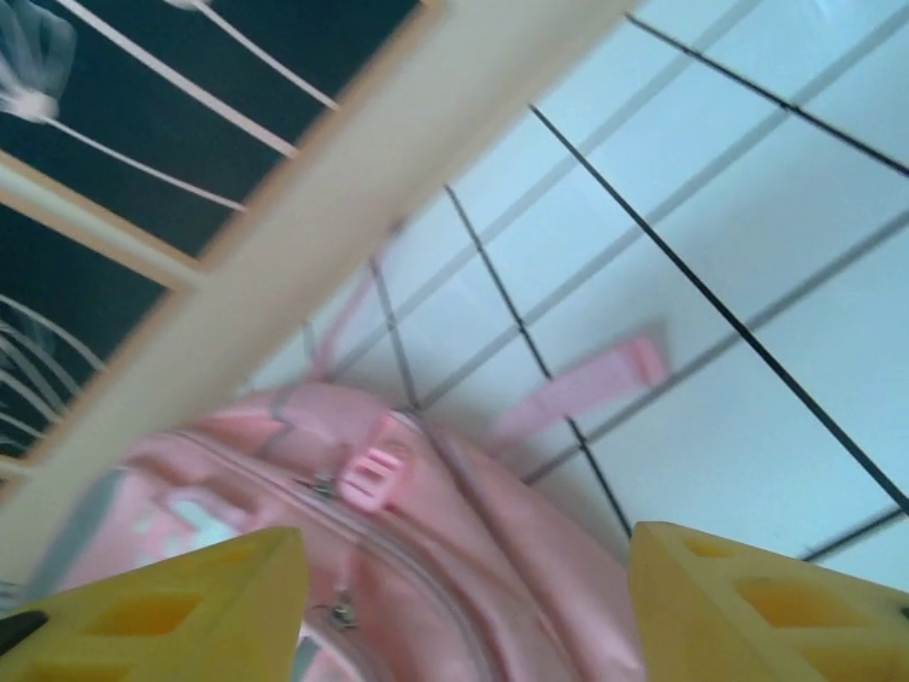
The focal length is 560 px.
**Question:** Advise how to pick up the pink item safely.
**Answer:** Grip a strap or fabric fold firmly, then lift slowly.

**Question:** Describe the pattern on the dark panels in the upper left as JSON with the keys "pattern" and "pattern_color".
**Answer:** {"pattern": "thin curving lines, some resembling plant stems", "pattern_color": "white"}

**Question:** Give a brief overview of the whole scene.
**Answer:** A pink backpack with zips and straps rests on a white tiled surface with dark lines between the tiles. Beside it is a cream-coloured frame around dark, decorated panels. Two yellow gripper fingers reach in from the bottom of the view.

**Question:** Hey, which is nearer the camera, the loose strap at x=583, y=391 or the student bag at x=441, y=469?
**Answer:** student bag

